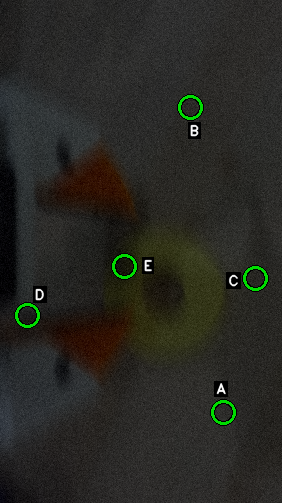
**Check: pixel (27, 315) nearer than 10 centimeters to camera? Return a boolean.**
False

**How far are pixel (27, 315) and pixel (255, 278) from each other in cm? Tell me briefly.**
Approximately 19.9 centimeters.

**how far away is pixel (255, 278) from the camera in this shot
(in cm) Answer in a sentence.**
The depth is 20.2 centimeters.

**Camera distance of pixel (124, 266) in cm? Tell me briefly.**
Looks like 20.4 centimeters.

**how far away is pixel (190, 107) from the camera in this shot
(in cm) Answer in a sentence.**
The camera is 22.2 centimeters from pixel (190, 107).

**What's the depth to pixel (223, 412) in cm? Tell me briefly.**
20.4 centimeters from the camera.

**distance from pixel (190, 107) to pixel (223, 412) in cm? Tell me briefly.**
roughly 22.8 centimeters

